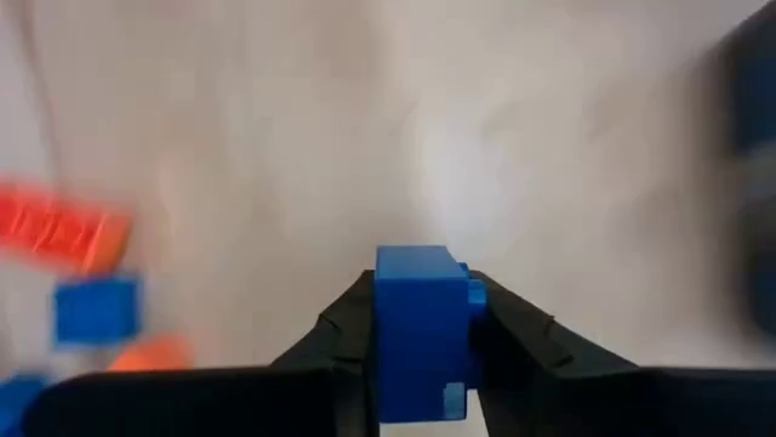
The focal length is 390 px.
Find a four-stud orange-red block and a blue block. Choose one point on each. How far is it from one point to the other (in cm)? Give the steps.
Four-stud orange-red block: at (66, 231), depth: about 18.9 cm
Blue block: at (95, 302), depth: about 18.8 cm
Difference across the image: about 3.8 cm
Depth difference = 18.9 - 18.8 = 0.1 cm
Straight-line distance = sqrt(difference across the image^2 + depth difference^2) = sqrt(3.8^2 + 0.1^2) = 3.8 cm
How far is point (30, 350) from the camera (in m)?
0.205
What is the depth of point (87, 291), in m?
0.188
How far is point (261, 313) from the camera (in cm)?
20.8
